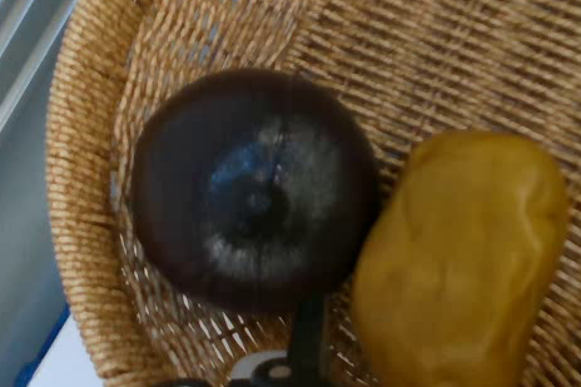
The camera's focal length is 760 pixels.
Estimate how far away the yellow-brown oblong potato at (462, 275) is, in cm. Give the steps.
Physical size ≈ 5.5 cm
Opposite edges: (364, 243), (542, 301)
Size in the image = sqrt((542 - 364)^2 + (301 - 243)^2) = 187 px
Distance from the camera = focal length * physical size / size in the image = 760 * 5.5 / 187 = 22.4 cm
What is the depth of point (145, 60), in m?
0.26
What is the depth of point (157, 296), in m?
0.26
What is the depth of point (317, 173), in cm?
22.9
